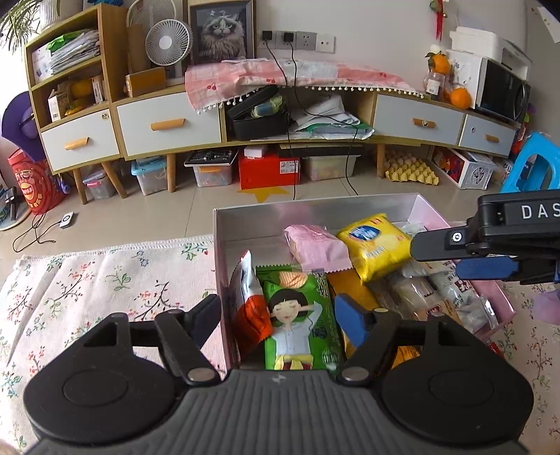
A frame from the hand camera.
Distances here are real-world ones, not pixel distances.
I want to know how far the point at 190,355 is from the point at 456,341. 0.090 m
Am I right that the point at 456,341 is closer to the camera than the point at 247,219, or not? Yes
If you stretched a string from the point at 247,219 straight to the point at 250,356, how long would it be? 0.136 m
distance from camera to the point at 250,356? 0.168 m
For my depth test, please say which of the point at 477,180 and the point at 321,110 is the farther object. The point at 477,180
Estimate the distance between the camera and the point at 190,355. 0.069 m
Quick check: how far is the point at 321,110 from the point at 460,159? 0.754 m
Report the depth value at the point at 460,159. 1.001 m
